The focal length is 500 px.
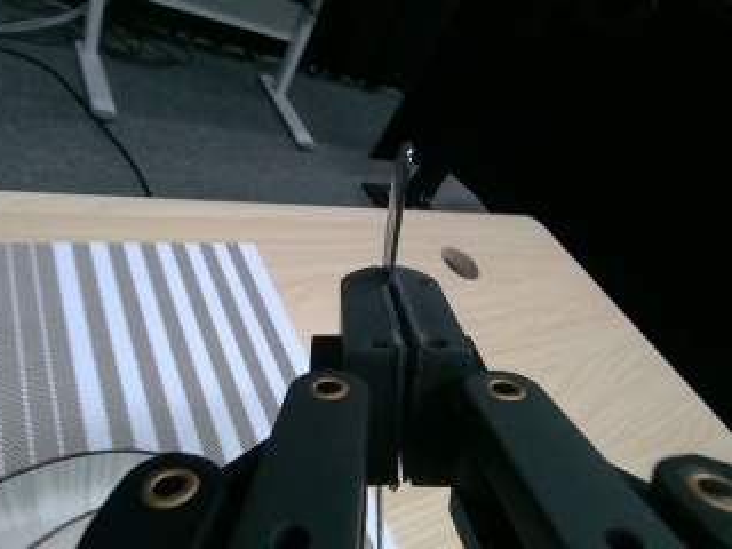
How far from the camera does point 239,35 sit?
2167 mm

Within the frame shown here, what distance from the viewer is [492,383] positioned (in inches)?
2.88

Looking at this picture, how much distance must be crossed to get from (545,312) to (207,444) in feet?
1.374

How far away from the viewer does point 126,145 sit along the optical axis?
1.448 metres

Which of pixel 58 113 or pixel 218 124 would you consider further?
pixel 218 124

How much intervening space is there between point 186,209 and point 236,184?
1228mm

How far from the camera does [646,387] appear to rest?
1.857ft

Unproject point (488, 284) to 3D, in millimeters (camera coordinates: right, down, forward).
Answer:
(134, 11, 555)

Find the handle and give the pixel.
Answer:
(396, 218)

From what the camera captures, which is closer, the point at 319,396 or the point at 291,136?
the point at 319,396

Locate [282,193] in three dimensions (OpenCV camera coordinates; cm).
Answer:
(-28.2, -27.3, 165.9)

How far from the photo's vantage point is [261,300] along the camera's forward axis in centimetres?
37.7

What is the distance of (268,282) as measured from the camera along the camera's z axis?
393mm

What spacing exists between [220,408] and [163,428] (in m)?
0.037

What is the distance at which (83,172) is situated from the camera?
1.292 metres

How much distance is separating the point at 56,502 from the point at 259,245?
24.8 centimetres

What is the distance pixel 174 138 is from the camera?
1.584 m

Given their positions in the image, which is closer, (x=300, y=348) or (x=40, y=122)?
(x=300, y=348)
